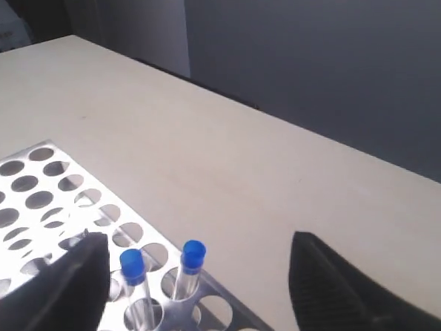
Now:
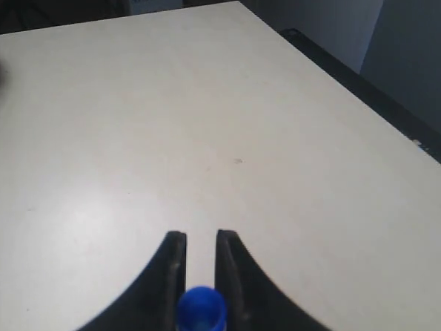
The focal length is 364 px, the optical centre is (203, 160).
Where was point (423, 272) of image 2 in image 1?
[202, 138]
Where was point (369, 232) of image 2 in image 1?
[171, 130]
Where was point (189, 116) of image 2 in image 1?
[43, 104]
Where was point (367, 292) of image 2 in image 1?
[170, 153]
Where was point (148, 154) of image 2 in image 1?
[14, 129]
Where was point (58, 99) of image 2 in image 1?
out of view
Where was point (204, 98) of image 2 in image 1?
[54, 92]
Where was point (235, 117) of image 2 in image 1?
[79, 98]
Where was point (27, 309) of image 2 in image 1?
out of view
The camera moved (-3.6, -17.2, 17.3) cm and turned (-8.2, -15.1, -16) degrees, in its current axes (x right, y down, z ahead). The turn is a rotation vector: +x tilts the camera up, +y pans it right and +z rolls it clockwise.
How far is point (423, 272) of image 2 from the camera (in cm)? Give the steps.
In image 1: (202, 138)
Lens distortion: small
Without the rotation = (202, 138) rotated by (8.2, 15.1, 16) degrees = (314, 98)
Shift in y = 98 - 272 = -174 px
Pixels from centre = 98 - 160 = -62 px
Depth = (focal length * move down - pixels from centre * move ahead) / shift = (364 * (-17.2) - (-62) * 17.3) / (-174) = (-6260.8 - (-1072.6)) / (-174) = -5188.2 / (-174) = 29.8 cm
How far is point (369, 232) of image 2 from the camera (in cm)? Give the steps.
In image 1: (171, 130)
Lens distortion: small
Without the rotation = (171, 130) rotated by (8.2, 15.1, 16) degrees = (284, 82)
Shift in y = 82 - 232 = -150 px
Pixels from centre = 82 - 160 = -78 px
Depth = (focal length * move down - pixels from centre * move ahead) / shift = (364 * (-17.2) - (-78) * 17.3) / (-150) = (-6260.8 - (-1349.4)) / (-150) = -4911.4 / (-150) = 32.7 cm
